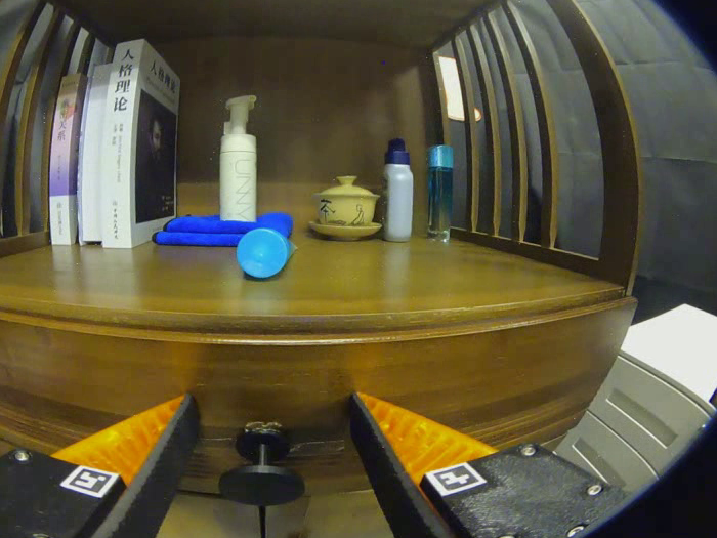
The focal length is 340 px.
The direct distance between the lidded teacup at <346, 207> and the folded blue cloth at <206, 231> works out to 0.157 meters.
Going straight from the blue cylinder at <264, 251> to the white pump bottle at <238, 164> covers 0.202 meters.
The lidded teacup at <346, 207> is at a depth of 0.373 meters.
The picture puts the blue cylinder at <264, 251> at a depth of 0.202 meters.
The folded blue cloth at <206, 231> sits 0.314 meters from the camera.
